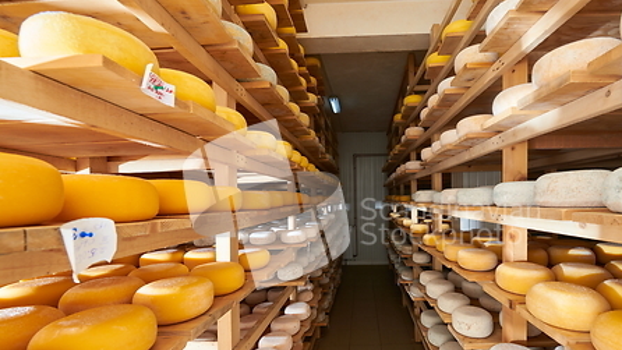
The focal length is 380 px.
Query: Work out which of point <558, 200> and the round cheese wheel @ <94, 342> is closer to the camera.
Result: the round cheese wheel @ <94, 342>
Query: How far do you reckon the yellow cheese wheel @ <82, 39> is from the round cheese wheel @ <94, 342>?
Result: roughly 58.8 cm
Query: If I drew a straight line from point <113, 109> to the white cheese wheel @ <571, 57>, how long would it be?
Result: roughly 115.2 cm
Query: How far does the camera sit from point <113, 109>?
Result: roughly 83.5 cm
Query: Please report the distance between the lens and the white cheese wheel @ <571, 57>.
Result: roughly 104.3 cm
